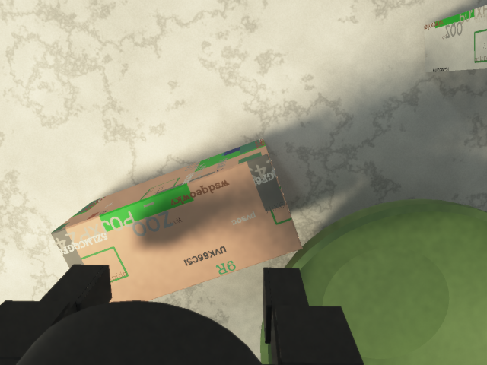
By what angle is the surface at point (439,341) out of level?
About 25°.
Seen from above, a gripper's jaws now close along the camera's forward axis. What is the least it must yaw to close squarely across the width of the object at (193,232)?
About 21°.
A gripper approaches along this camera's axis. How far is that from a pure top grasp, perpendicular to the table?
About 15°.
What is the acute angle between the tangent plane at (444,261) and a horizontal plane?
About 25°.
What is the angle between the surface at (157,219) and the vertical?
About 90°.
